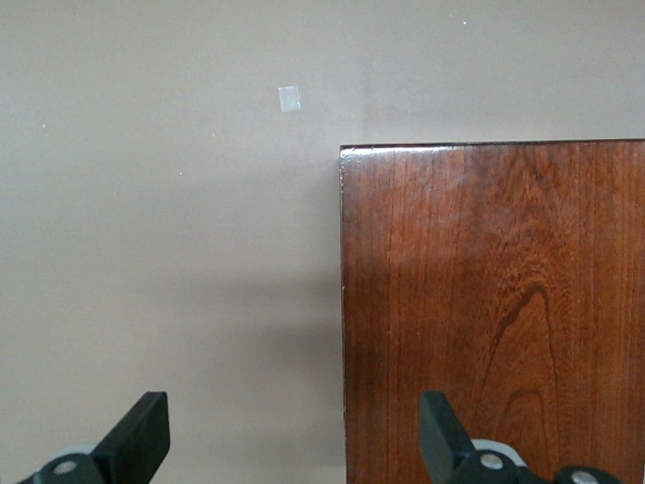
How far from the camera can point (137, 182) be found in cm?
55.0

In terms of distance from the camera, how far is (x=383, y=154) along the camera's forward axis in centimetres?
33.2

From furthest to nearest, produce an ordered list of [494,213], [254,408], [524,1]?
[254,408] → [524,1] → [494,213]

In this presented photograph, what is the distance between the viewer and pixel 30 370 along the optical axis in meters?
0.59

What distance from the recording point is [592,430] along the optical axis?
362mm

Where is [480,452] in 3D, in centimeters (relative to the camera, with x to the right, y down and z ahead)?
(4.3, 5.7, 11.4)

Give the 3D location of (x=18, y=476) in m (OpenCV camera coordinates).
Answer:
(-0.438, 0.338, 0.608)

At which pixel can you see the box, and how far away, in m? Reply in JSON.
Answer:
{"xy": [506, 306], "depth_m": 0.347}

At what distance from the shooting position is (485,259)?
34.2 centimetres

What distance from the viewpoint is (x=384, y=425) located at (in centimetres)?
36.3

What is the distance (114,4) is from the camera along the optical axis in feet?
1.71

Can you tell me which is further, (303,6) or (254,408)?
(254,408)

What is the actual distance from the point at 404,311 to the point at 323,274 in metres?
0.22

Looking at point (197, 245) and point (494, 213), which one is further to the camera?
point (197, 245)

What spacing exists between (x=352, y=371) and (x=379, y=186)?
0.508 ft

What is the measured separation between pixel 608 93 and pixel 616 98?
0.043ft

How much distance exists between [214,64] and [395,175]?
31.9 cm

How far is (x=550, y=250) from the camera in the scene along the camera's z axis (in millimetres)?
340
